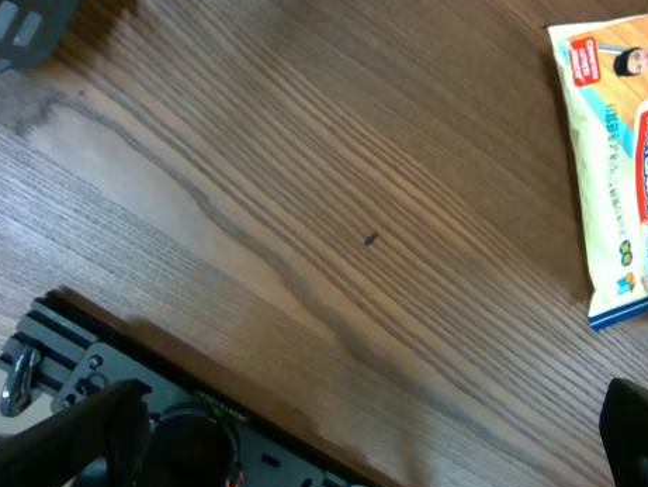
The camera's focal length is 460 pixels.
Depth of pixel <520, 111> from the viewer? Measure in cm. 32.1 centimetres
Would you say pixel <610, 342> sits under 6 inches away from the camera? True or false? False
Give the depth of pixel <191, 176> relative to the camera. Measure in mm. 338 millimetres
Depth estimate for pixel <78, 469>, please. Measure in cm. 8.0 centimetres
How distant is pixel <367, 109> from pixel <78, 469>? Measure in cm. 28.7 centimetres
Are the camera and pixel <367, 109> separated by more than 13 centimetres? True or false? True
